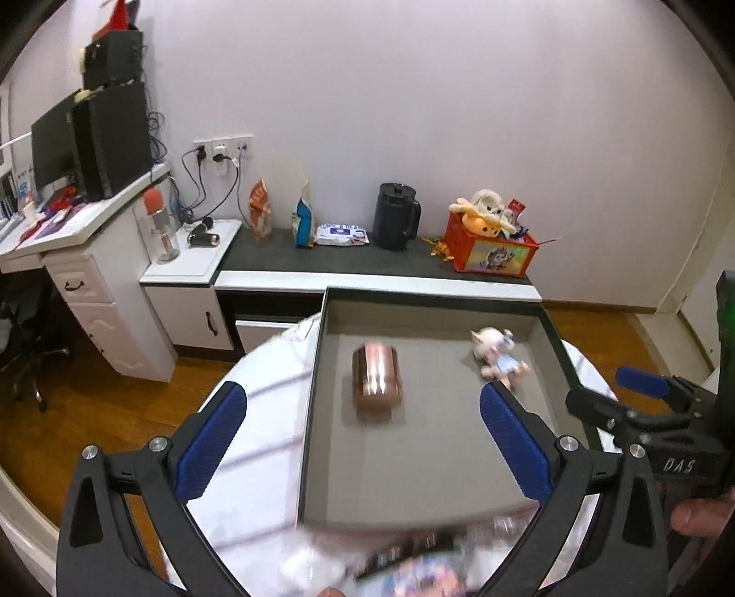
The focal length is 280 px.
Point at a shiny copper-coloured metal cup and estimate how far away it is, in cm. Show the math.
Pixel: (377, 384)
Edges: (352, 381), (399, 376)
Apparent size = √((399 − 352)² + (381 − 376)²) = 47 px
True size ≈ 4.2 cm
Distance from the camera = focal length × true size / apparent size = 280 × 4.2 / 47 = 25.0 cm
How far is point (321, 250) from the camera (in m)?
0.996
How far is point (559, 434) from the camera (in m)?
0.237
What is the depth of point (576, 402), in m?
0.121
